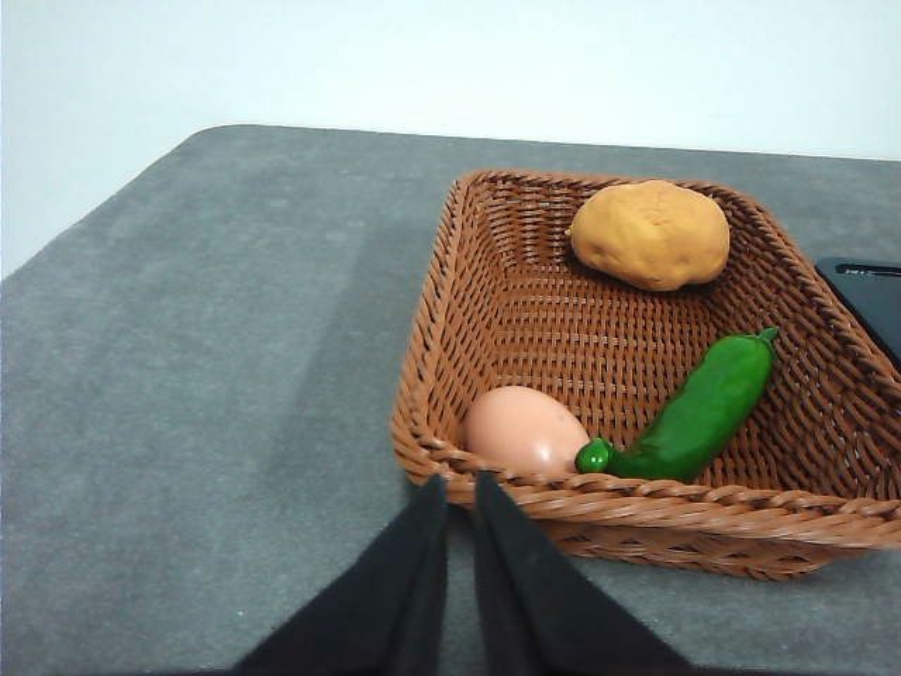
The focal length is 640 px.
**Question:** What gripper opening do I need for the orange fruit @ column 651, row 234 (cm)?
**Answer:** 6.5 centimeters.

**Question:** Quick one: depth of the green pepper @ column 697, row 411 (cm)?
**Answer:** 26.9 centimeters.

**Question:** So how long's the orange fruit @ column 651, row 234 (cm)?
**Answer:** 9.3 centimeters.

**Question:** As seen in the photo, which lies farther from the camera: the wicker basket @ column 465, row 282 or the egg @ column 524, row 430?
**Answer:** The wicker basket.

